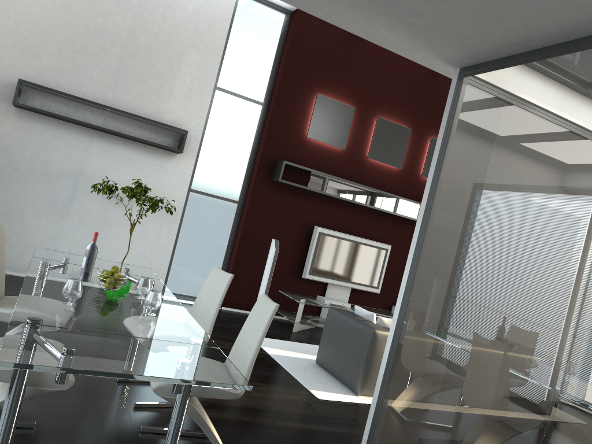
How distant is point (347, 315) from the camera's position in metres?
5.28

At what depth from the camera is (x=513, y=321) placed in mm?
2587

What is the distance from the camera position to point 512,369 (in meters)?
2.53

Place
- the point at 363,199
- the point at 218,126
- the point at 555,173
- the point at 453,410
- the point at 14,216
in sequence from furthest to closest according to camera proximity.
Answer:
the point at 363,199 → the point at 218,126 → the point at 14,216 → the point at 453,410 → the point at 555,173

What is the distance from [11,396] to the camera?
2.24 meters

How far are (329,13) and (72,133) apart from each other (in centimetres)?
447

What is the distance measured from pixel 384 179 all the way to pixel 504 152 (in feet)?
17.9

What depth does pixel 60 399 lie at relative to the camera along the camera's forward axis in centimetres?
322

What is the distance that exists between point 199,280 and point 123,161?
200cm

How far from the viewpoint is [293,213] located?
7729 millimetres

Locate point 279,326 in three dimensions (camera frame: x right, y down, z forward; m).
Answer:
(-0.23, 1.47, 7.20)

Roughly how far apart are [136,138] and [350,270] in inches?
146

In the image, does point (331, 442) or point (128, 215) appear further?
point (128, 215)

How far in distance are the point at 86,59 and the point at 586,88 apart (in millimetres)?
5738

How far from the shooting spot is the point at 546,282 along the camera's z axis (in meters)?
2.47

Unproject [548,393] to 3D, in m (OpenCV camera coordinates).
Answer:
(1.15, 0.78, 2.33)

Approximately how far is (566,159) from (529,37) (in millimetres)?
716

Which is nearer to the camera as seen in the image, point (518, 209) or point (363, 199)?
point (518, 209)

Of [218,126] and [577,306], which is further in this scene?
[218,126]

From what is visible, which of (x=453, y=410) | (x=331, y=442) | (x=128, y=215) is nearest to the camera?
(x=453, y=410)

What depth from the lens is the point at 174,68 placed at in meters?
6.81

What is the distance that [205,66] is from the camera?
698 centimetres

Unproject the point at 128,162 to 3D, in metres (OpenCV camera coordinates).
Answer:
(-2.19, -0.77, 6.69)
